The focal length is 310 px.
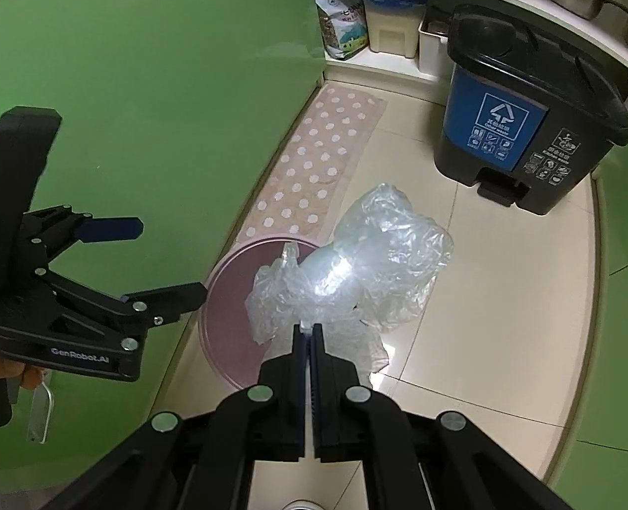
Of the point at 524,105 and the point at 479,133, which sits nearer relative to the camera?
the point at 524,105

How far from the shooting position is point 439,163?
0.710m

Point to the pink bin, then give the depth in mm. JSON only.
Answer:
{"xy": [228, 334], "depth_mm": 418}

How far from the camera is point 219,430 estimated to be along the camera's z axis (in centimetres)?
6.2

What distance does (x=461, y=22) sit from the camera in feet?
1.380

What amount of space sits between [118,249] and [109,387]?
0.867ft

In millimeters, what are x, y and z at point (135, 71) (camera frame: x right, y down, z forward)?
(-227, -239, 292)

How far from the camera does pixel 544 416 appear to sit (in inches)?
18.84

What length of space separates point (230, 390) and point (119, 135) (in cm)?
54.5

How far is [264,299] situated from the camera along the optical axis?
0.440ft

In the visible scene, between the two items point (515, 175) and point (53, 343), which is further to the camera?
point (515, 175)

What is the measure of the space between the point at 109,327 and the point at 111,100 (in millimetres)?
320

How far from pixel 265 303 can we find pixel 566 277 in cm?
80.4

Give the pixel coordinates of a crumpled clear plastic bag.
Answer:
(362, 260)

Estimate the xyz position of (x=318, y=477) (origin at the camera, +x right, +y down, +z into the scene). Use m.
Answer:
(0.015, 0.464, 0.515)

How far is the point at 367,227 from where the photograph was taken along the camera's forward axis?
12.5 cm

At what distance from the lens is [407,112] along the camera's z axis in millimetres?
812

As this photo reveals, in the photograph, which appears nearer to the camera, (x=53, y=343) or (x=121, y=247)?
(x=53, y=343)

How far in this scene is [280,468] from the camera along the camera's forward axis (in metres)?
0.530
